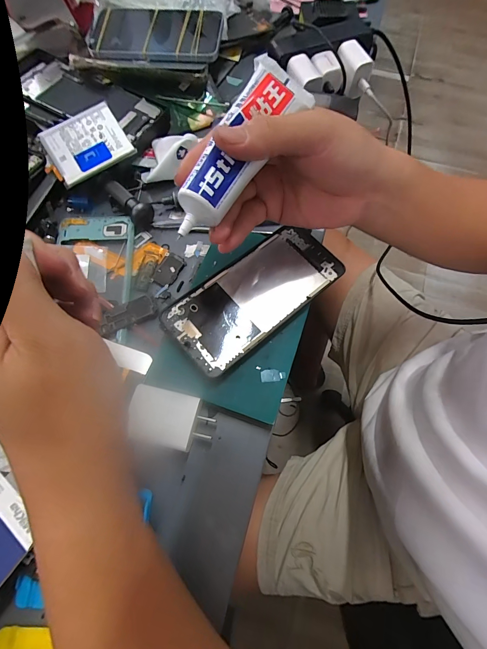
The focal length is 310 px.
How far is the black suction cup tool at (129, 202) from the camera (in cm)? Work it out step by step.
Opposite edges: (109, 181), (148, 229)
Actual size across the view ≈ 6.4 cm
Apparent size = √((148 - 109)² + (229 - 181)²) = 62 px
Distance = focal length · actual size / apparent size = 310 · 6.4 / 62 = 32.0 cm
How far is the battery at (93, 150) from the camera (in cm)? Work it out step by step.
Opposite edges: (50, 163), (120, 127)
Actual size across the view ≈ 7.9 cm
Apparent size = √((120 - 50)² + (163 - 127)²) = 79 px
Distance = focal length · actual size / apparent size = 310 · 7.9 / 79 = 31.0 cm
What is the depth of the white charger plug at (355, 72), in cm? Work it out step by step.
Opposite edges: (351, 39), (360, 96)
Actual size across the view ≈ 7.2 cm
Apparent size = √((360 - 351)² + (96 - 39)²) = 58 px
Distance = focal length · actual size / apparent size = 310 · 7.2 / 58 = 38.5 cm
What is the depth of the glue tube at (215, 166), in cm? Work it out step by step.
Opposite edges: (298, 83), (178, 233)
Actual size across the view ≈ 12.1 cm
Apparent size = √((298 - 178)² + (233 - 83)²) = 192 px
Distance = focal length · actual size / apparent size = 310 · 12.1 / 192 = 19.5 cm
